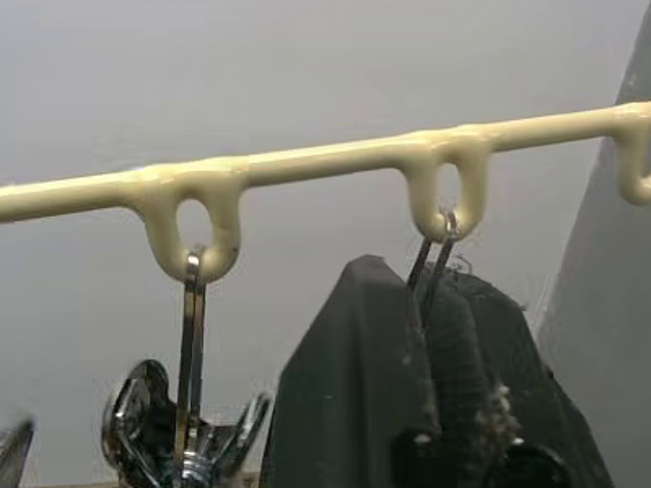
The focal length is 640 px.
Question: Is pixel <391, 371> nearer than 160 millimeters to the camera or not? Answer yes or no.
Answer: Yes

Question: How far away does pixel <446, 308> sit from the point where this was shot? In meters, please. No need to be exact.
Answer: 0.08 meters

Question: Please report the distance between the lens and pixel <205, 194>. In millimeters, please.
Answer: 105 millimeters

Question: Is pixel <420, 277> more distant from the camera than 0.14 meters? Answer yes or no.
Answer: No

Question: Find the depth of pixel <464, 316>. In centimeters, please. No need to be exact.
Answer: 8 centimeters

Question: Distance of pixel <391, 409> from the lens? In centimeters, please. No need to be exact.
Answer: 7 centimeters

